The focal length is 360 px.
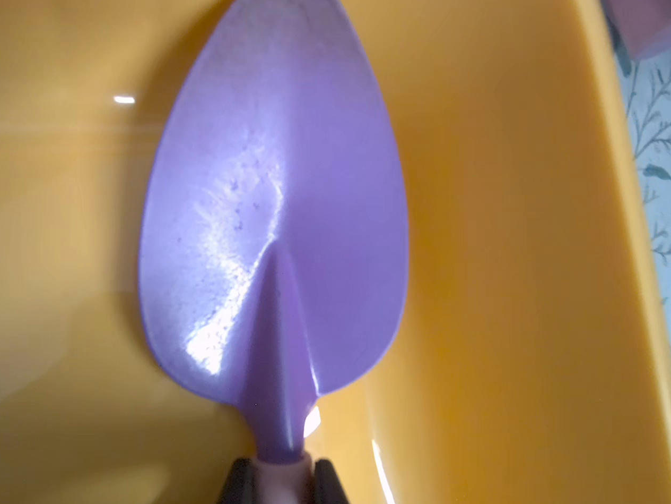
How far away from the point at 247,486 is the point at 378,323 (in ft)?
0.15

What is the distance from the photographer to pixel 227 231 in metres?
0.08

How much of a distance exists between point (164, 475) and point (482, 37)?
12.5cm

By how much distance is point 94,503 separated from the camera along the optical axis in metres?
0.08

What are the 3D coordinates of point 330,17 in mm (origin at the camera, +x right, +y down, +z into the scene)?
(-2, -48, 82)

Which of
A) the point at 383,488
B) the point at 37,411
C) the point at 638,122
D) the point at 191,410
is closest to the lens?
the point at 37,411

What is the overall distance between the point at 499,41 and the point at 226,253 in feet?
0.23

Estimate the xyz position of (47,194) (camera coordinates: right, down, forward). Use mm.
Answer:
(-64, -12, 71)

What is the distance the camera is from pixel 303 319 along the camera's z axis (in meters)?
0.09

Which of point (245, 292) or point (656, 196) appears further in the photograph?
point (656, 196)

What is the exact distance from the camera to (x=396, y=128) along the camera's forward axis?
4.02 inches

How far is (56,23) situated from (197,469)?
0.11 m

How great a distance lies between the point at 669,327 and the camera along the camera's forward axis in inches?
9.47

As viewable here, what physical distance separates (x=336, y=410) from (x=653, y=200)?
0.776ft

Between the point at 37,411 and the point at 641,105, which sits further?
the point at 641,105

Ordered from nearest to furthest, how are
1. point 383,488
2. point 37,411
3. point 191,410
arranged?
point 37,411, point 191,410, point 383,488

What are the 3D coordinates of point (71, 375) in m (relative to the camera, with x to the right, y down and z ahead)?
(-0.063, 0.028, 0.075)

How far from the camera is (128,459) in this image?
8.3 centimetres

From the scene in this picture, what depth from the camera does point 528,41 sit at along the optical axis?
3.15 inches

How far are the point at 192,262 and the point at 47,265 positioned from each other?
33mm

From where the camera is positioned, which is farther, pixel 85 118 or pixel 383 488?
pixel 383 488

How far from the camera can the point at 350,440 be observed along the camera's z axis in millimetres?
121

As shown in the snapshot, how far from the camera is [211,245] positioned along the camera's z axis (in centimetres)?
7.7
